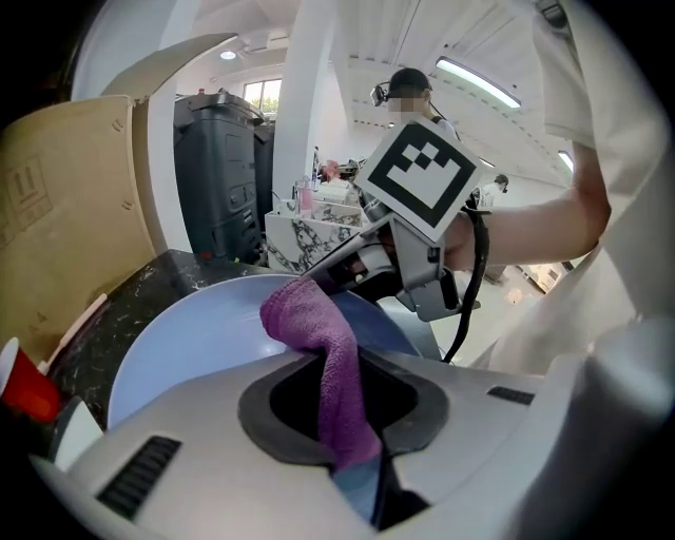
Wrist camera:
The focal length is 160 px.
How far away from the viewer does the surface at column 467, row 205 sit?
Approx. 4.0 in.
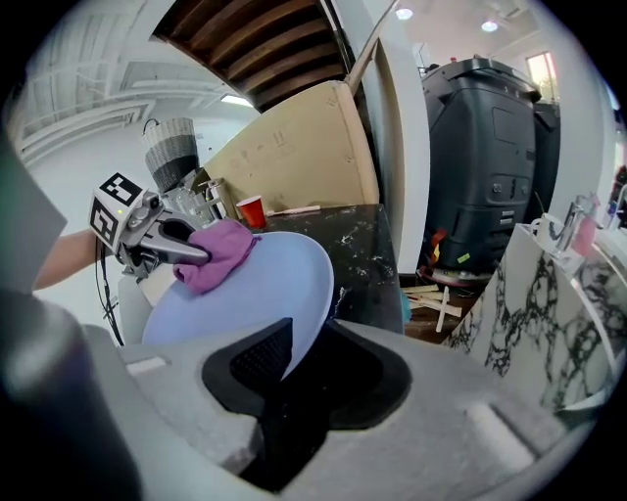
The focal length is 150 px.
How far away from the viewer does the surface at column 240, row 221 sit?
Approx. 20.0 in.
